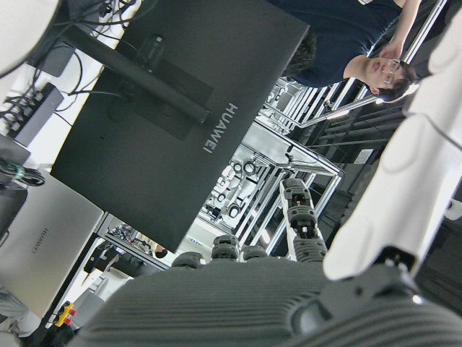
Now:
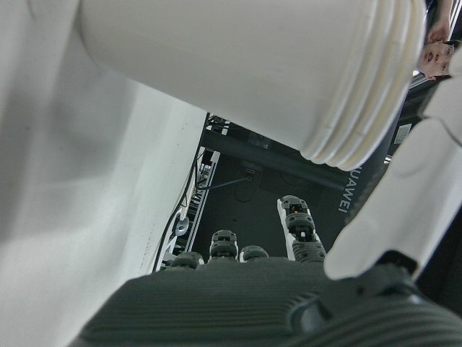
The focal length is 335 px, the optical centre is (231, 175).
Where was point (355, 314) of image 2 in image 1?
on the gripper
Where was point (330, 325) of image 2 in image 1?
on the gripper
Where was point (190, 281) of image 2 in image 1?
on the gripper
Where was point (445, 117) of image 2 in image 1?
moved
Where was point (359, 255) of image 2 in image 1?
moved
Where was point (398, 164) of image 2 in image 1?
moved
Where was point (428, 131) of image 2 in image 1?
moved
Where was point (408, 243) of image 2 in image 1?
moved
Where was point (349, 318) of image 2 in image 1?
on the gripper
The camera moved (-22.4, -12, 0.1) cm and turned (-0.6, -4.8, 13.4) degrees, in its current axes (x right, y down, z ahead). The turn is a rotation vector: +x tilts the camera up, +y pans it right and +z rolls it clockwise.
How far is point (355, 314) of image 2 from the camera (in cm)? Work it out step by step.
Same point in image 1: it moves with the camera, so can't triangulate
Depth by eye ≈ 7.9 cm
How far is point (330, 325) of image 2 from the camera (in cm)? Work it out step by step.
Same point in image 1: it moves with the camera, so can't triangulate
Depth by eye ≈ 8.0 cm
